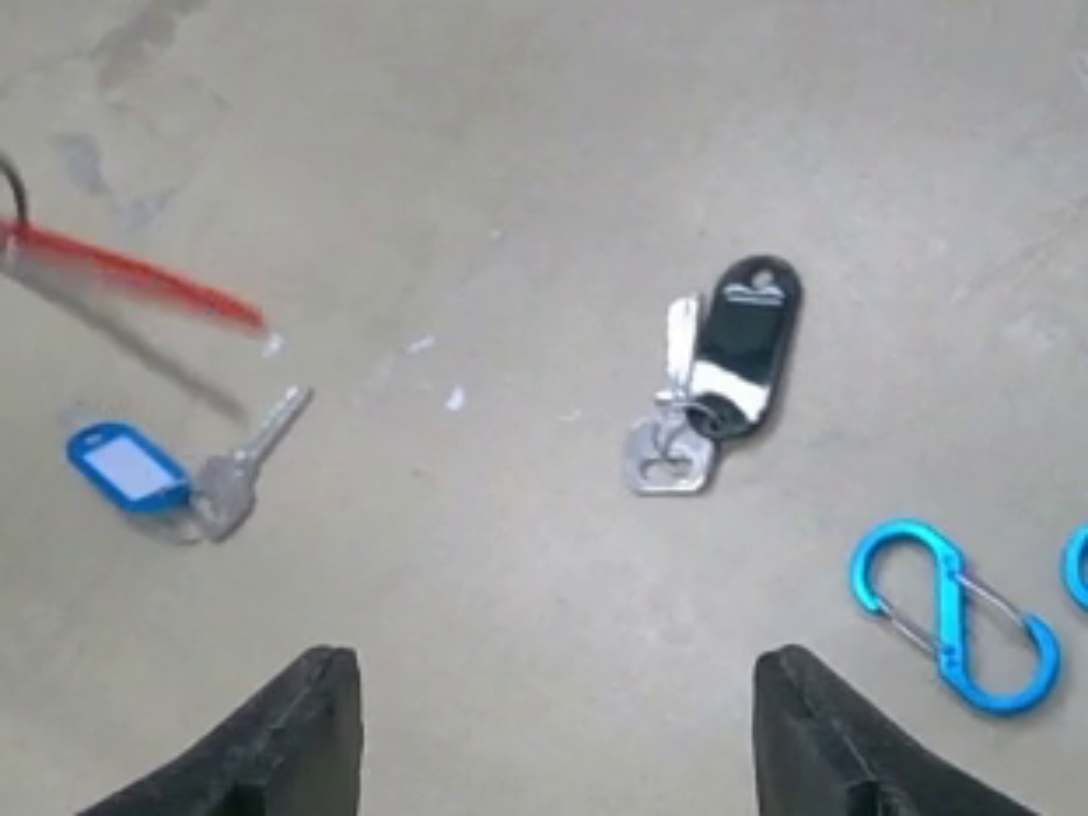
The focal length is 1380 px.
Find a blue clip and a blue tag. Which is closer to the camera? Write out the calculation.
Blue clip: at (949, 649), depth ≈ 29.1 cm
Blue tag: at (117, 460), depth ≈ 42.0 cm
Compare the depths: 29.1 < 42.0
Closer: blue clip
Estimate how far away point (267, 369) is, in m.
0.413
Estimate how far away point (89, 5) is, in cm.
50.1
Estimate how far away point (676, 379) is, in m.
0.344
